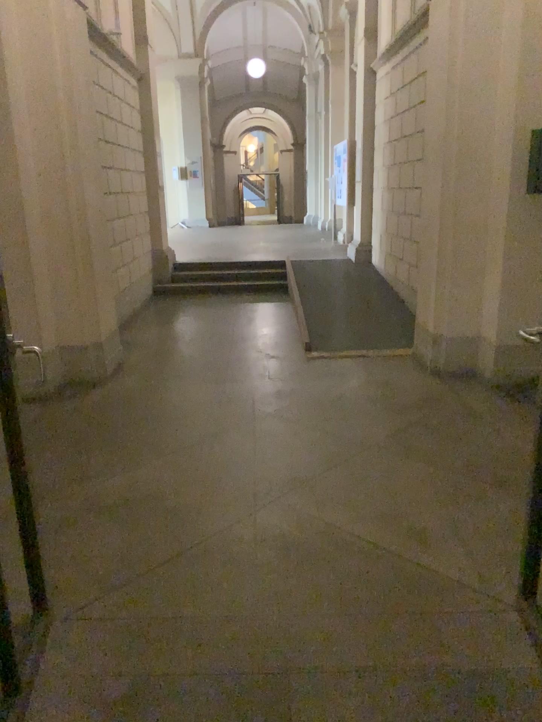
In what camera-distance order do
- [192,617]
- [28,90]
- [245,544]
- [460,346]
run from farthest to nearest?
[460,346]
[28,90]
[245,544]
[192,617]

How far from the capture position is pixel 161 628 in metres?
2.09

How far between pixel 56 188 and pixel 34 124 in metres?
0.45

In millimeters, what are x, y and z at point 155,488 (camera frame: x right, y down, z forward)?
(-590, 695, 3084)

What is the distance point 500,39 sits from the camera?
395 cm

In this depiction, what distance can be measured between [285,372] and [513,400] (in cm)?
175

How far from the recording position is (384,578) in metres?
2.33

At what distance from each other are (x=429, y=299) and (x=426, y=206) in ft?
2.43

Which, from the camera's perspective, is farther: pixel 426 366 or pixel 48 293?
pixel 426 366

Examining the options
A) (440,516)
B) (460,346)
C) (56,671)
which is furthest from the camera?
(460,346)

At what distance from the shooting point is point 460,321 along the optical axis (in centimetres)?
463

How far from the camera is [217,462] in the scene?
11.0 feet

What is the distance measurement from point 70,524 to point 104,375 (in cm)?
228

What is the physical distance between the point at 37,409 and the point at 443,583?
117 inches

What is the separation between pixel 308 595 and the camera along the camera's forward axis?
225 centimetres

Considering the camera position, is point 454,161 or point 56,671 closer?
point 56,671

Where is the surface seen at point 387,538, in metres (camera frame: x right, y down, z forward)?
(0.51, 0.80, 2.59)

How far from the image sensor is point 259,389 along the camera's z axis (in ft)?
14.9

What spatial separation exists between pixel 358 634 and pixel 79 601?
1.04 metres

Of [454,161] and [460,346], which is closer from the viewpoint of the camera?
[454,161]

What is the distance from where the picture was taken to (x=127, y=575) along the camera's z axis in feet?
7.82

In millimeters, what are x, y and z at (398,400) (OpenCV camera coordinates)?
(906, 335, 4234)

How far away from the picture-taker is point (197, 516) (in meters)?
2.81
